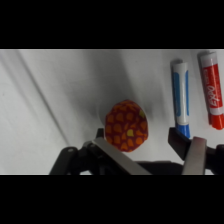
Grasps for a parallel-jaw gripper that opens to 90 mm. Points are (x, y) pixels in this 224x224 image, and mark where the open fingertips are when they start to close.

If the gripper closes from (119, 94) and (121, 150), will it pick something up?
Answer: Yes

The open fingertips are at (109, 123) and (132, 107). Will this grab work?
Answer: No

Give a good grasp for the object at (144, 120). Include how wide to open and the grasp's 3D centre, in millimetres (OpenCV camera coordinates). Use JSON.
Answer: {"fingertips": [[100, 133], [151, 113]], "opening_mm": 81, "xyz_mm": [20, 15, 180]}

